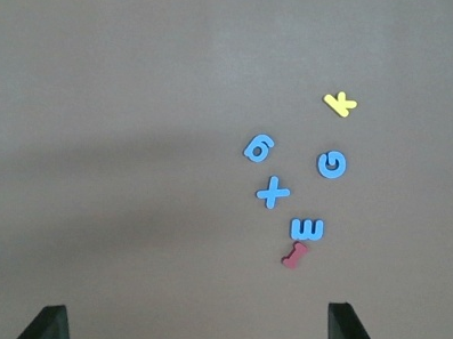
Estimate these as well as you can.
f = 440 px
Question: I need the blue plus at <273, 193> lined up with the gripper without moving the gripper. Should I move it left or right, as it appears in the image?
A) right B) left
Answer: B) left

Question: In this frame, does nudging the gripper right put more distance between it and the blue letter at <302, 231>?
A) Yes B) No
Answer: B) No

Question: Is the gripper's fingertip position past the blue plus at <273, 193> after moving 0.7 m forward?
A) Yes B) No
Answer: A) Yes

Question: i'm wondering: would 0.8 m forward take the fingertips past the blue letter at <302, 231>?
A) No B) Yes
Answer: B) Yes

